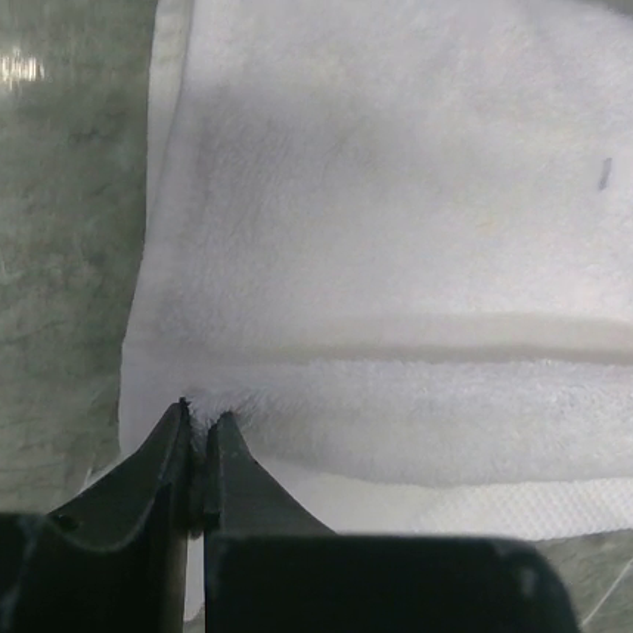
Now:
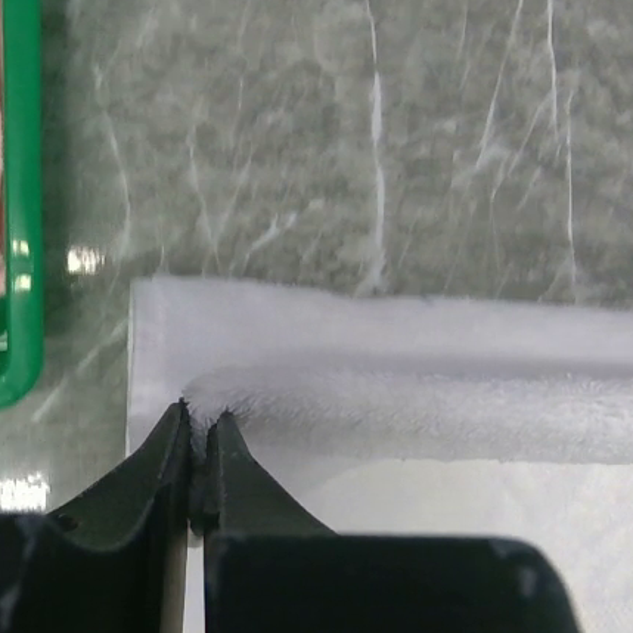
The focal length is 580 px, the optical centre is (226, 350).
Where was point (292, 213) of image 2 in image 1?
out of view
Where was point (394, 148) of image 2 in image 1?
out of view
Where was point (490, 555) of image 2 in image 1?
on the gripper
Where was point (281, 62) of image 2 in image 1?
out of view
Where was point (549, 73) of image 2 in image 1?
out of view
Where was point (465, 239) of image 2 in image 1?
out of view
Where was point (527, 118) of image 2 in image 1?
out of view
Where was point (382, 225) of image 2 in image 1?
out of view
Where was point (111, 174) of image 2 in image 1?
out of view
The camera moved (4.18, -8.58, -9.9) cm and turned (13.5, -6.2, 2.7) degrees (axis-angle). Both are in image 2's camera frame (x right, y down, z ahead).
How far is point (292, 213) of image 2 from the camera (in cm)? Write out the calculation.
In image 1: out of view, so can't triangulate
Depth by eye ≈ 27.4 cm
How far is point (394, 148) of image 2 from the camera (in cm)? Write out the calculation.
In image 1: out of view, so can't triangulate
Depth by eye ≈ 28.0 cm
